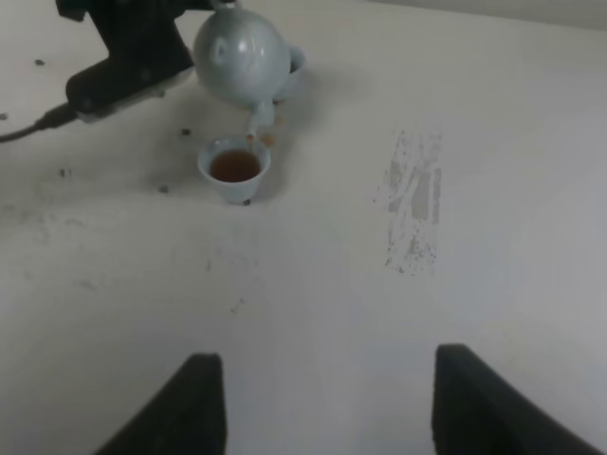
- Is point (56, 49) more distant from the camera than 40 cm?
- Yes
- What distance separates point (432, 179) from the camera? Answer in a sentence.
- The distance between the lens and point (432, 179) is 41.5 cm.
- Between point (530, 18) and point (299, 63), which is further from where the shot was taken? Answer in a sentence.
- Out of point (299, 63) and point (530, 18), the one further from the camera is point (530, 18).
- Give me the difference in range between point (480, 35) and point (370, 143), the first being farther. Answer in a sentence.
- The depth of point (480, 35) exceeds that of point (370, 143) by 10.7 cm.
- What's the z-distance of point (554, 65) from the camera? Answer in a sentence.
- The depth of point (554, 65) is 51.7 cm.
- How far is point (432, 179) away from point (299, 63)? Answer in a sentence.
- Taking depth into account, point (432, 179) and point (299, 63) are 15.2 cm apart.
